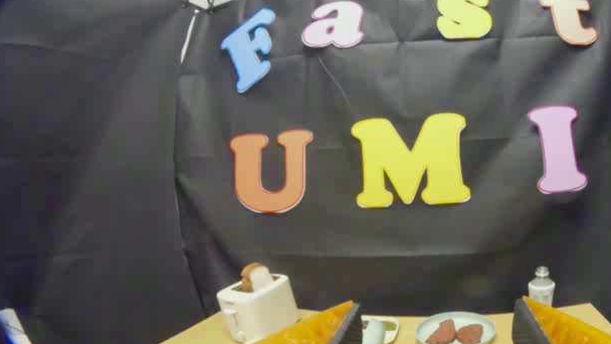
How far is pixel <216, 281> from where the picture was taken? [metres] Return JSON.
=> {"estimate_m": 1.103}
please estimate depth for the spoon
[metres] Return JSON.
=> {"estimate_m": null}
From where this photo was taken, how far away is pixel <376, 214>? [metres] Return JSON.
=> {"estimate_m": 0.923}
